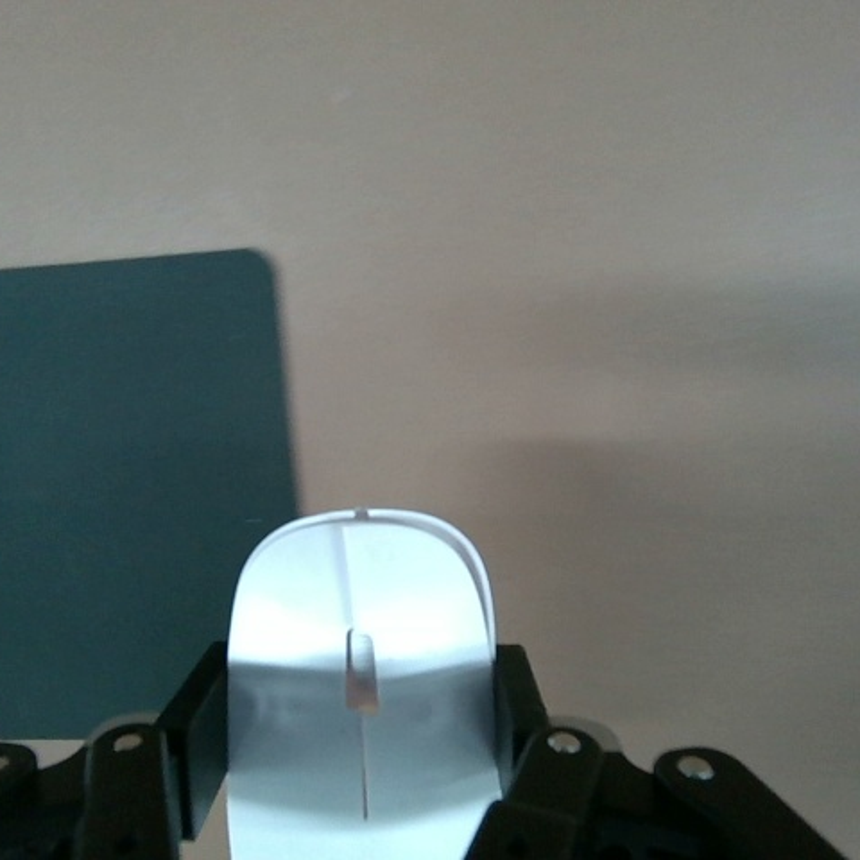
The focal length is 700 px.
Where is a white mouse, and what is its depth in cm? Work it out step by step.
Location: (361, 644)
Opposite edges: (230, 685), (492, 682)
Size in pixels = √((492 − 230)² + (685 − 682)²) = 262 px
Physical size ≈ 5.2 cm
Distance from the camera = focal length × physical size ÷ size in pixels = 700 × 5.2 ÷ 262 = 13.9 cm
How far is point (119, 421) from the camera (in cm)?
27.4
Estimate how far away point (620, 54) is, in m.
0.234
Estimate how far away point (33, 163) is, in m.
0.259
